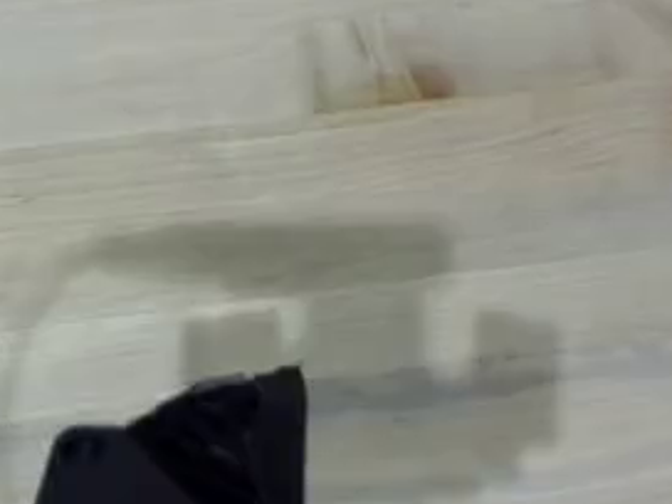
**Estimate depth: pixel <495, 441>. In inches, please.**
19

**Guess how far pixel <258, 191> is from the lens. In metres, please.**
0.47

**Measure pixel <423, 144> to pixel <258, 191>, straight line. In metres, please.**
0.09

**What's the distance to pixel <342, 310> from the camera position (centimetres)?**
47

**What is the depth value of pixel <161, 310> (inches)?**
18

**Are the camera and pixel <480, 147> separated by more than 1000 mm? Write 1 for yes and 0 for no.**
0

